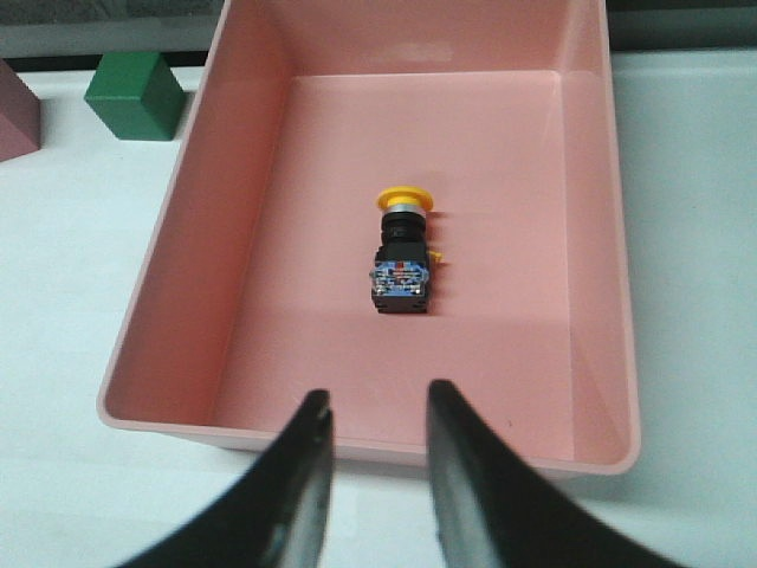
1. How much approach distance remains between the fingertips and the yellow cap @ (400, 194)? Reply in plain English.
Roughly 271 mm ahead of the tips.
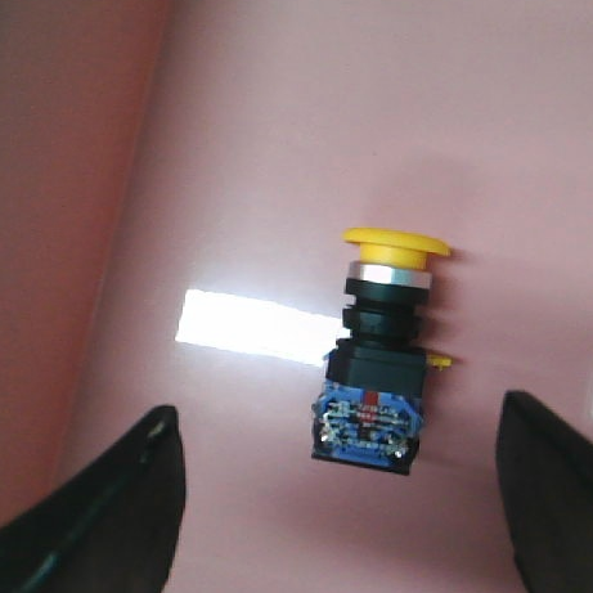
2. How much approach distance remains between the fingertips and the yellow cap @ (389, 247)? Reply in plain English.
Roughly 103 mm ahead of the tips.
